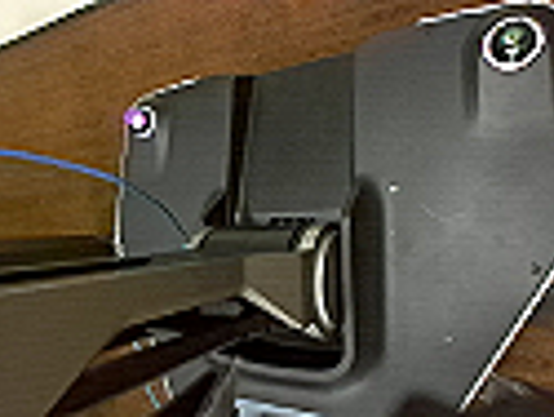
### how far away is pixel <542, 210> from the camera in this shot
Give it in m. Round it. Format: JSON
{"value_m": 0.37}

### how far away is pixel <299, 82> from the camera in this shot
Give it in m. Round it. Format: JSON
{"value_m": 0.59}

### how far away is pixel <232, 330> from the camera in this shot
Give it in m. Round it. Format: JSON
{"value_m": 0.34}

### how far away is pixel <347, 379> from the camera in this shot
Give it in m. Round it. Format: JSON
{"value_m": 0.43}

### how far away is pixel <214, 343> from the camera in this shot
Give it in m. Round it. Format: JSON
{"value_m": 0.32}

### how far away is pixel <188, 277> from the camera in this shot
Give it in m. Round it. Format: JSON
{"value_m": 0.28}

